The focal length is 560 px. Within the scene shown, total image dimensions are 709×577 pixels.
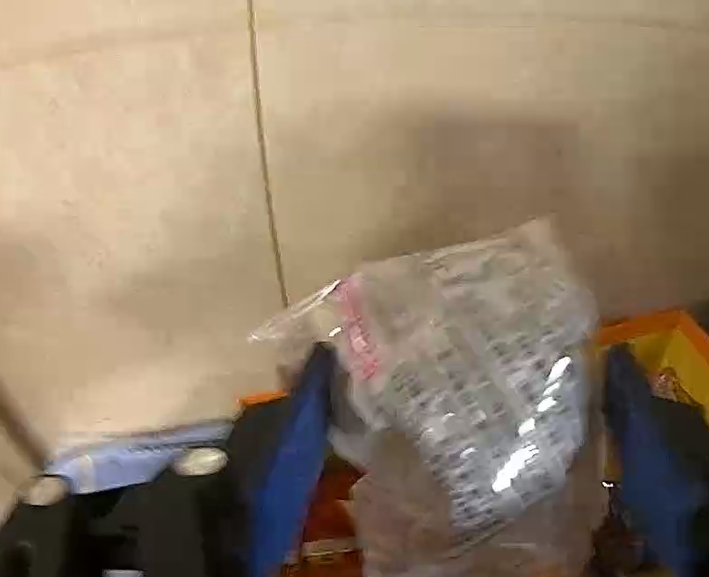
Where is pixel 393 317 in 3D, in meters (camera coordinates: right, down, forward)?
(0.007, 0.005, 0.103)

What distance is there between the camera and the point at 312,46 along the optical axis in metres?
0.273

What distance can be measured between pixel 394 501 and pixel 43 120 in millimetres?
295

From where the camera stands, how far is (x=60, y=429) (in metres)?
0.448

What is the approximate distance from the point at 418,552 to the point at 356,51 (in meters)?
0.249

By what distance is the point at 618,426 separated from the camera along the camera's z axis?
87 millimetres

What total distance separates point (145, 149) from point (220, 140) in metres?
0.046

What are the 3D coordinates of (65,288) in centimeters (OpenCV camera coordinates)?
(-20.7, 0.7, 35.6)

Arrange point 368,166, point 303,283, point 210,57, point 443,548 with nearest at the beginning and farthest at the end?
point 443,548 → point 210,57 → point 368,166 → point 303,283

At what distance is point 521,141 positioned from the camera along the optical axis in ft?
1.044

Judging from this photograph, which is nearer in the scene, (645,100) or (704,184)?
(645,100)

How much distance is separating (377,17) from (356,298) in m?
0.212

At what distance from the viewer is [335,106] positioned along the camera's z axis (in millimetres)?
296

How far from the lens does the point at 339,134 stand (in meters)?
0.307

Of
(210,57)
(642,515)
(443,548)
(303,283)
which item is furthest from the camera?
(303,283)

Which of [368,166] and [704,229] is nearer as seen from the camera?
[368,166]

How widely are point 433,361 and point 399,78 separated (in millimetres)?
231

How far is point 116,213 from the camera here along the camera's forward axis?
0.325 meters

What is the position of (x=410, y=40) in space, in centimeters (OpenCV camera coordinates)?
(2.7, -13.2, 27.5)

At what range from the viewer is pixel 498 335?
0.095 metres

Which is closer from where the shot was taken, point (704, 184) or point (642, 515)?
point (642, 515)

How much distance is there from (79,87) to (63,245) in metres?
0.109

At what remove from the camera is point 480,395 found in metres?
0.092
